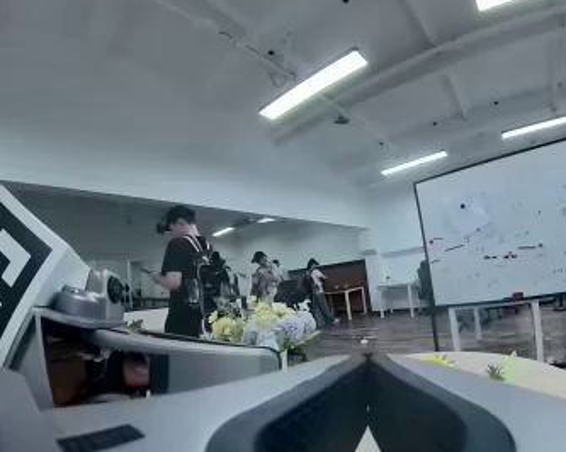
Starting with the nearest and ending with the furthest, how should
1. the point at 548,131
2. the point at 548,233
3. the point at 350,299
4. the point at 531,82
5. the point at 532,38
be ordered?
the point at 548,233
the point at 532,38
the point at 531,82
the point at 548,131
the point at 350,299

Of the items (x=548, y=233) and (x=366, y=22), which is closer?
(x=548, y=233)

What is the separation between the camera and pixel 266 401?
76 millimetres

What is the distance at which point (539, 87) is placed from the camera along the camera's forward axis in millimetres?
2164

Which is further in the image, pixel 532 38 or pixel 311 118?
pixel 311 118

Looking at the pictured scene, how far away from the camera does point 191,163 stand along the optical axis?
121.81 inches

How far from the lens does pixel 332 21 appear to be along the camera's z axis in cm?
217.9

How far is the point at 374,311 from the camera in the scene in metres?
4.916

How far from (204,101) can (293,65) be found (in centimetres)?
125.8

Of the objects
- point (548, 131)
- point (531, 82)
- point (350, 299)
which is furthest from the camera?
point (350, 299)

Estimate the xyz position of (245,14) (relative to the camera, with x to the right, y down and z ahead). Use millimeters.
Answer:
(-506, -2022, 2197)

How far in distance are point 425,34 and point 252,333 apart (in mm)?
3064

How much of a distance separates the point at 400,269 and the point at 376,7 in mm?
4382

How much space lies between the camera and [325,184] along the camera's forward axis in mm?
4540

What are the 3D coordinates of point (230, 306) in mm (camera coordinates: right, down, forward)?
(-129, 188, 620)

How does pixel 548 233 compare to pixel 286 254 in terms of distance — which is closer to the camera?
pixel 548 233

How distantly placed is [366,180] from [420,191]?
3678 mm

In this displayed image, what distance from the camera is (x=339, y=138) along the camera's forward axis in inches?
159.40

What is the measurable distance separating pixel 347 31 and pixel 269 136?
6.449 feet

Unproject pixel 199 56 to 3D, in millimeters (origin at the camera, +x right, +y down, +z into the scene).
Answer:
(-1025, -1825, 2673)

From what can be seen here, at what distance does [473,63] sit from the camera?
2200 millimetres

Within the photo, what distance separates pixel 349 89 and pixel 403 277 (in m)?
3.622

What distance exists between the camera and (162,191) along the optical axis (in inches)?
110.95
